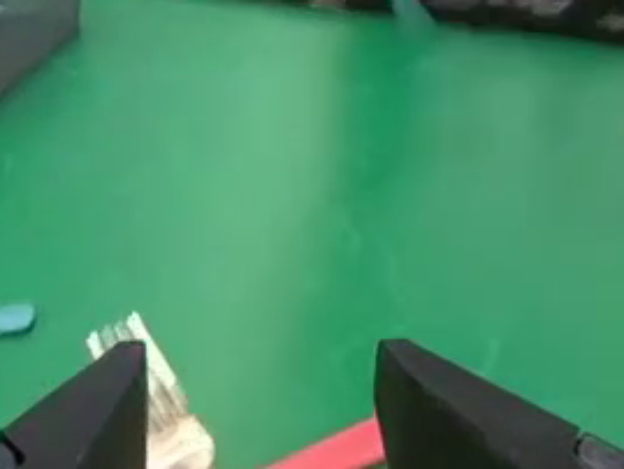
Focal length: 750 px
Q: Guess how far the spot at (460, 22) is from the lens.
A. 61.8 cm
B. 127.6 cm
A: A
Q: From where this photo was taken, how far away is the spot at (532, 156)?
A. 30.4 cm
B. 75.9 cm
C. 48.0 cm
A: C
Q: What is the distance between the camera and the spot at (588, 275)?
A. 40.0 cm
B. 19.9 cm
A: A
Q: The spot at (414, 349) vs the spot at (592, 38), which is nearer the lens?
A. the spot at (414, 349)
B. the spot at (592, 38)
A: A
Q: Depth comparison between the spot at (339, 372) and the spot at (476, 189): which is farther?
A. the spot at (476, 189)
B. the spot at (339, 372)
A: A
